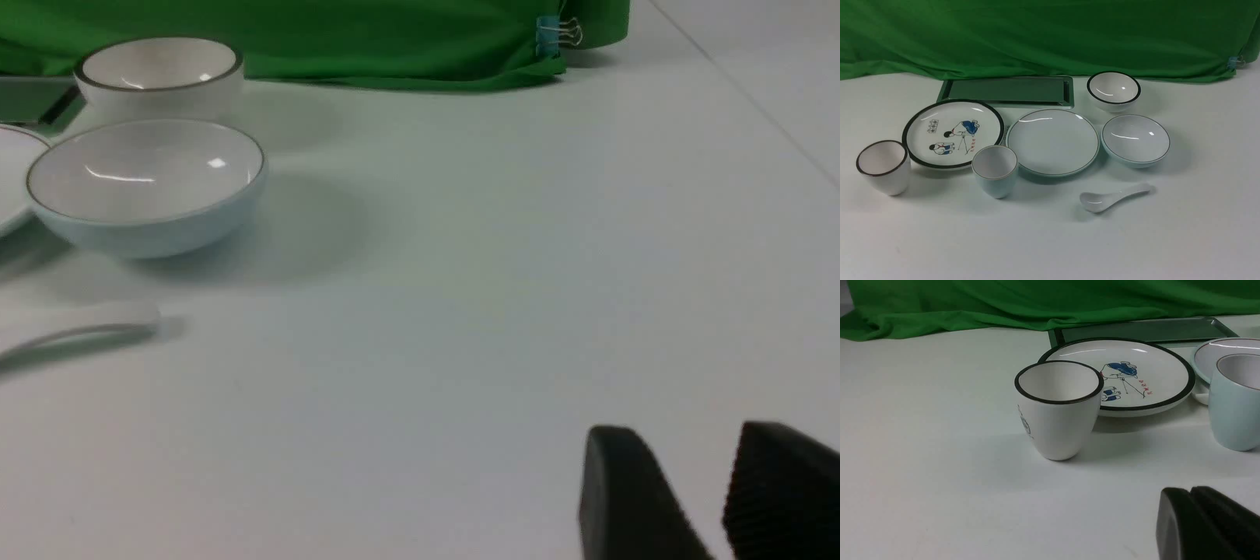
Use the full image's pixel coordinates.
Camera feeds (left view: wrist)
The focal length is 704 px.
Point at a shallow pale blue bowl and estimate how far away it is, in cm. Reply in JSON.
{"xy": [148, 183], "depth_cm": 47.7}
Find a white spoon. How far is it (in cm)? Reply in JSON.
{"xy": [29, 341], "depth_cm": 33.9}
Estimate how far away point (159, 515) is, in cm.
26.8
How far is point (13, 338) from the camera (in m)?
0.342
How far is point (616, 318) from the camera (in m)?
0.374
